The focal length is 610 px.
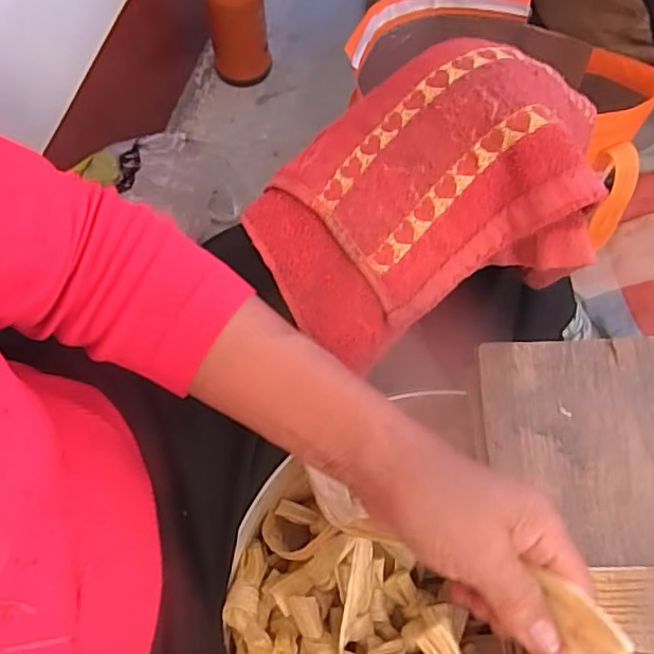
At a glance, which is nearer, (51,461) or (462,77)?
(51,461)

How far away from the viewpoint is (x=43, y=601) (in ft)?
0.792

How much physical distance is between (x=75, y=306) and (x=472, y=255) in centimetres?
22.2

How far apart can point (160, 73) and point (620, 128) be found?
0.583m

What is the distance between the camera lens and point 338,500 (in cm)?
35.5

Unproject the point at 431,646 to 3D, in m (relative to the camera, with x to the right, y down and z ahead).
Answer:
(0.046, 0.142, 0.271)

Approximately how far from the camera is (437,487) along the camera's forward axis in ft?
0.858

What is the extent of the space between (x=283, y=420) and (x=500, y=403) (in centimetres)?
16.2

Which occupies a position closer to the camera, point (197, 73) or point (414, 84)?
point (414, 84)

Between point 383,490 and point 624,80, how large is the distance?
18.97 inches

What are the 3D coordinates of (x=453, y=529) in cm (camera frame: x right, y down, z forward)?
(5.4, 8.6, 25.8)

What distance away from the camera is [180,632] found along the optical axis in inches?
13.80

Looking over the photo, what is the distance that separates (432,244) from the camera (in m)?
0.345

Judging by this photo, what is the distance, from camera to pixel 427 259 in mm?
348

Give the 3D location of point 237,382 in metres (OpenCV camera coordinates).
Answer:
(-0.044, 0.027, 0.301)

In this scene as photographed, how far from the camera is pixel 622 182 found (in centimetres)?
57.4

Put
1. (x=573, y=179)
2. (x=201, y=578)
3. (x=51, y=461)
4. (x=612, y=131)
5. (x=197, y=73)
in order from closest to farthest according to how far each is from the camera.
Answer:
(x=51, y=461) → (x=573, y=179) → (x=201, y=578) → (x=612, y=131) → (x=197, y=73)

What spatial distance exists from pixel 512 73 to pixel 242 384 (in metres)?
0.226

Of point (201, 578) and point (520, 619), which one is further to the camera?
point (201, 578)

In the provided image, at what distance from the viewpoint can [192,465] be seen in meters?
0.380

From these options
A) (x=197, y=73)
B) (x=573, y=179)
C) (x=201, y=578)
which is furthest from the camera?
(x=197, y=73)

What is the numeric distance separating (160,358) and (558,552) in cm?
21.4

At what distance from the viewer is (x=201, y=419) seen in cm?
38.4
